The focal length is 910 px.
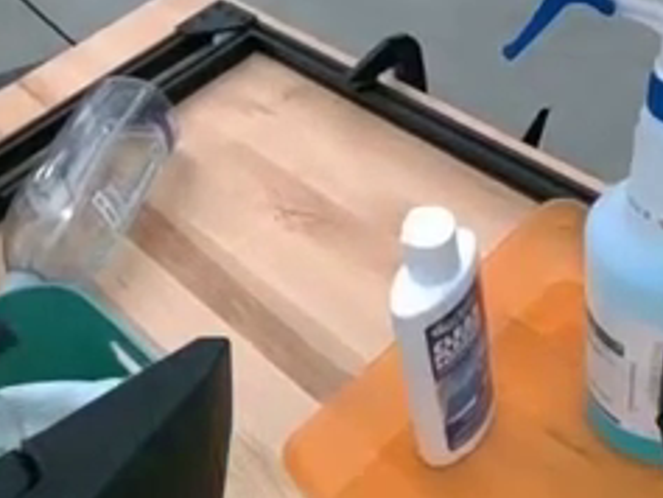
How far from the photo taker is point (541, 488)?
1.728 ft

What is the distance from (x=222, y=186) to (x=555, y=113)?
4.793 feet

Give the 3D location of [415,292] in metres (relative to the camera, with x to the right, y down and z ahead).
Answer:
(0.042, 0.021, 0.447)

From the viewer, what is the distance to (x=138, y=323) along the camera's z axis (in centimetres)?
67.5

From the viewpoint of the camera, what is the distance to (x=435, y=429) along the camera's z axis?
51.7 cm

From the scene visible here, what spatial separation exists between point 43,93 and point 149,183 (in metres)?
0.216

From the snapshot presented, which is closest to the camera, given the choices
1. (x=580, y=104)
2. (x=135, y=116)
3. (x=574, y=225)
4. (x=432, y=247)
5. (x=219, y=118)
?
(x=432, y=247)

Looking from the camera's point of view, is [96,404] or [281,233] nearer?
[96,404]

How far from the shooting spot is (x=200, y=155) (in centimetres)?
79.6

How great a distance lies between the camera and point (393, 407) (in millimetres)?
556

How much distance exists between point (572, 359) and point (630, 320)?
0.146 metres

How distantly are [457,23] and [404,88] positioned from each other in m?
1.697

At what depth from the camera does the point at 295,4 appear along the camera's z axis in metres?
2.614

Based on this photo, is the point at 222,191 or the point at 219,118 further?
the point at 219,118

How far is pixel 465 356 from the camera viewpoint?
0.485 m

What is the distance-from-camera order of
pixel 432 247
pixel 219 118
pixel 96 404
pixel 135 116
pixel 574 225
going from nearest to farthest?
pixel 96 404, pixel 432 247, pixel 574 225, pixel 135 116, pixel 219 118

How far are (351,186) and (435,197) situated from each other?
0.071 metres

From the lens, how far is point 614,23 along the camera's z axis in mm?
2270

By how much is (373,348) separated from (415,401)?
0.119 metres

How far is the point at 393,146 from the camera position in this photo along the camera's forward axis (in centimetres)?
75.6

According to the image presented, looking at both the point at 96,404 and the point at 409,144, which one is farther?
the point at 409,144

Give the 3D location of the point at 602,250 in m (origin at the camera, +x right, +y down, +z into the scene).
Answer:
(0.132, 0.000, 0.439)

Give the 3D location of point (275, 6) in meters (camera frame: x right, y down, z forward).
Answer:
(-0.159, -0.701, 2.620)
